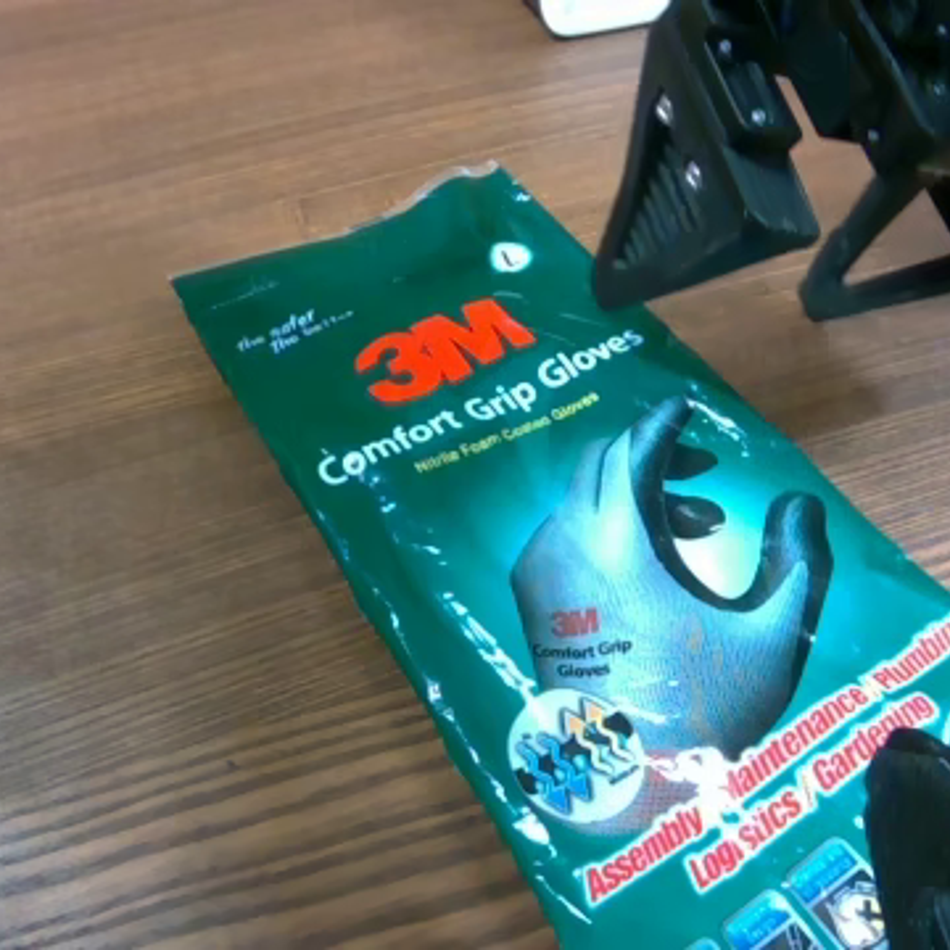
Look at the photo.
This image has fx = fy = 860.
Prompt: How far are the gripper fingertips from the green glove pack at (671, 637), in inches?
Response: 5.3 in from the fingertips.

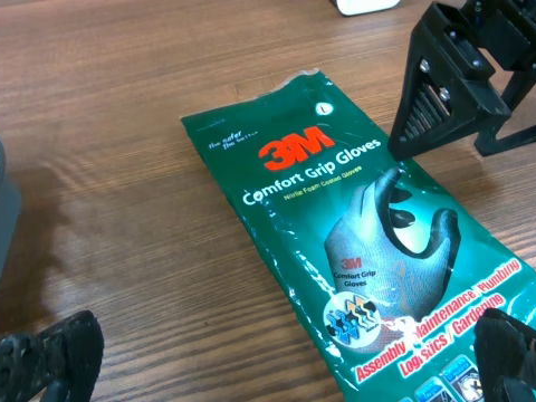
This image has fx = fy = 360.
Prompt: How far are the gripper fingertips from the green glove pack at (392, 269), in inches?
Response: 5.3 in from the fingertips.

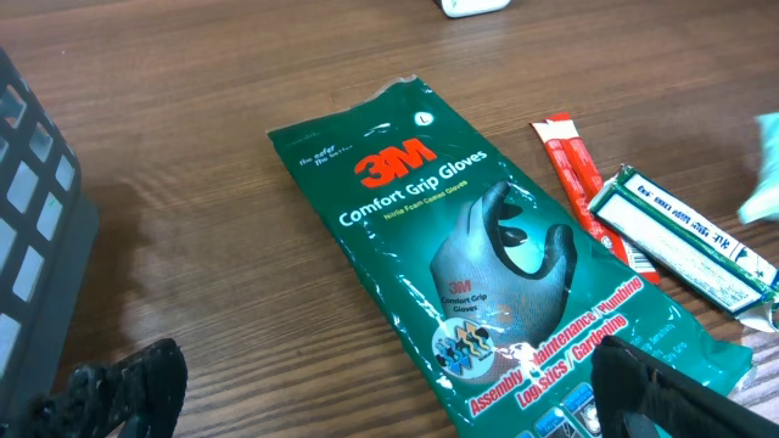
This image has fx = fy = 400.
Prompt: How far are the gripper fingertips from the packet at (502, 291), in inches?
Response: 5.4 in from the fingertips.

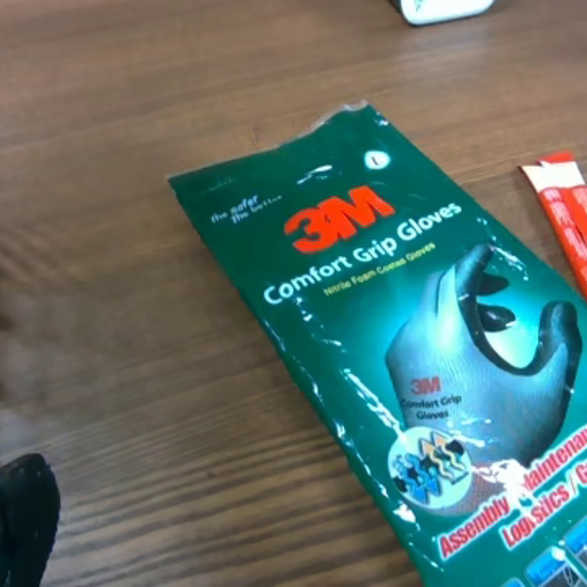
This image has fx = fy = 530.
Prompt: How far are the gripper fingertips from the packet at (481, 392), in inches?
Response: 5.4 in from the fingertips.

